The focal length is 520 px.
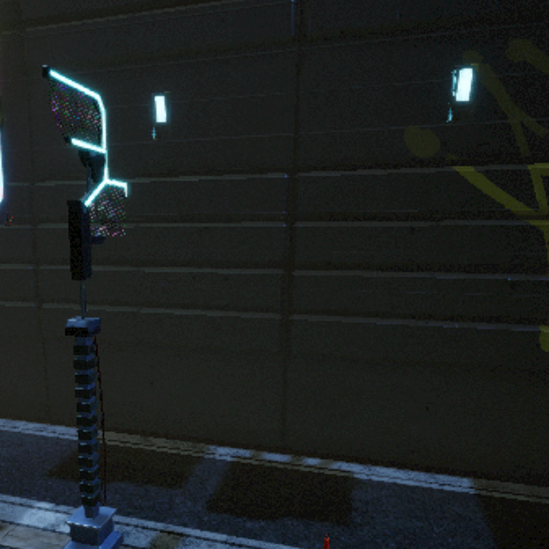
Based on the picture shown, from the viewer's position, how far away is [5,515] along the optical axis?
785 centimetres

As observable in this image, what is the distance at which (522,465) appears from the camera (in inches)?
425

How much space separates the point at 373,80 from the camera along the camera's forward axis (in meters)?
10.8

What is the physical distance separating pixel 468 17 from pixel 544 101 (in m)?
1.94

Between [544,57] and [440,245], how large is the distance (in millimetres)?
3359

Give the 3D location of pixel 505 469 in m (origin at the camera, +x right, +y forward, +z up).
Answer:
(4.50, 10.85, -3.96)

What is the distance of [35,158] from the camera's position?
467 inches

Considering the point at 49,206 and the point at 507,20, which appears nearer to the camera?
the point at 507,20

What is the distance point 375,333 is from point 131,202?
5825mm

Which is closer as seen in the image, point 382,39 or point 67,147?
point 382,39

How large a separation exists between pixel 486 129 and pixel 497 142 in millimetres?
306

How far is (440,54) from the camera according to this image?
1059 cm

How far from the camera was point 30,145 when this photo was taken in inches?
467

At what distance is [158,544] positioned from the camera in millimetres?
7459

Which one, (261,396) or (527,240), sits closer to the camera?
(527,240)

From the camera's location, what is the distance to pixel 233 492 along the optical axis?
933cm

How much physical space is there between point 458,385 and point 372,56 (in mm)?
6425

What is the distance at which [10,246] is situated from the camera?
39.0 feet

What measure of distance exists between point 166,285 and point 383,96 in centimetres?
553

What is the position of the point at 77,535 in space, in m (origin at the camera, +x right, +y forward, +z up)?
(-2.89, 6.84, -3.83)

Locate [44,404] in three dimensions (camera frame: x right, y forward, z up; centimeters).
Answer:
(-591, 1229, -333)
